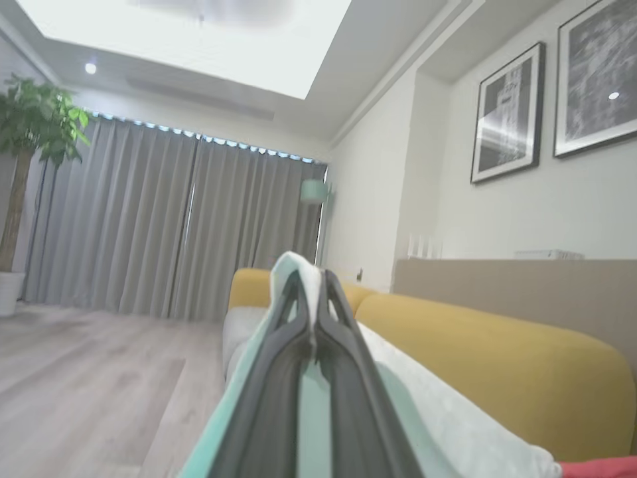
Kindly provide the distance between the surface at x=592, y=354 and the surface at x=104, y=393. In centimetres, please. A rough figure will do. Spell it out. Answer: one hundred ninety-two centimetres
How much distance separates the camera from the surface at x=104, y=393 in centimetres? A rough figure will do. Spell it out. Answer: one hundred fifty centimetres
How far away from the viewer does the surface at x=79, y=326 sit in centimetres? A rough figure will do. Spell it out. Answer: two hundred fifty-five centimetres
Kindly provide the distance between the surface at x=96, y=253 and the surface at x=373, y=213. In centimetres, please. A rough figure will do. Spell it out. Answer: two hundred eighty-nine centimetres
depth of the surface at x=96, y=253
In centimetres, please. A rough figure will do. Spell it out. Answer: three hundred thirty-one centimetres
